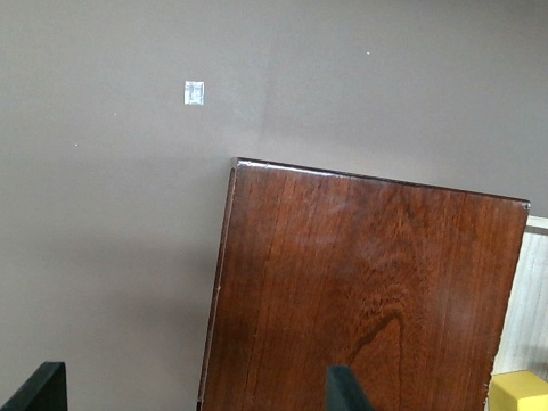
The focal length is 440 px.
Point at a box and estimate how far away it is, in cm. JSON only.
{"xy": [359, 319], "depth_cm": 38.6}
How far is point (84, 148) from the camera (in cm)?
57.2
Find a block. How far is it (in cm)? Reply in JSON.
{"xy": [528, 405], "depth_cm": 44.5}
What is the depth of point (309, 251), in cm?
37.9
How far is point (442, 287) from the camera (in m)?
0.385
